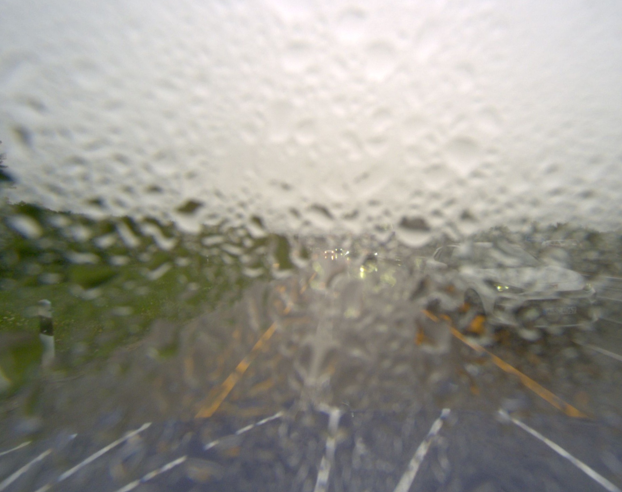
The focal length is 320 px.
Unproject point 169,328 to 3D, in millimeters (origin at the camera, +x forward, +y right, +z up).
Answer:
(6902, -2879, -1708)

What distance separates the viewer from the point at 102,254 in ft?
71.3

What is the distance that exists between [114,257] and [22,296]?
667 cm

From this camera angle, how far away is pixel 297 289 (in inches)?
537

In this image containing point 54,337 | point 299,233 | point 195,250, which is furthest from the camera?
point 195,250

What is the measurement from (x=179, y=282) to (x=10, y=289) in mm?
7900

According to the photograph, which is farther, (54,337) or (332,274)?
(332,274)

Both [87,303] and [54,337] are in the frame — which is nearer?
[54,337]

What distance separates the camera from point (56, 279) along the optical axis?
19.0 metres

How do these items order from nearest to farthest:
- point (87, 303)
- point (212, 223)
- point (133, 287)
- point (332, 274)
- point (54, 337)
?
point (54, 337)
point (87, 303)
point (133, 287)
point (332, 274)
point (212, 223)

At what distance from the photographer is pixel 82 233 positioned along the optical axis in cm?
2047

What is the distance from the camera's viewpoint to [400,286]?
11.1 metres

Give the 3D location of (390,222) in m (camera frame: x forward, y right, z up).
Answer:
(53.61, 13.87, 3.99)

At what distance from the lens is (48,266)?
738 inches

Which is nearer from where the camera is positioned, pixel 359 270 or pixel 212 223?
pixel 359 270

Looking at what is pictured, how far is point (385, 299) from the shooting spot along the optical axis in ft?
32.4

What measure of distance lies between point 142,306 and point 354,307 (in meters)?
7.44

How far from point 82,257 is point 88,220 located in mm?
30250

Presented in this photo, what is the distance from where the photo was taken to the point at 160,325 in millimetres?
7221

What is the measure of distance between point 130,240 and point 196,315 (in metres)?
42.3

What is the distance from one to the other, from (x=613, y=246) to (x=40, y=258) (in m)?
28.6

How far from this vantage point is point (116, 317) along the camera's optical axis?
391 inches

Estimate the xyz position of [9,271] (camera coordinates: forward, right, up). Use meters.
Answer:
(16.94, -14.51, -1.22)
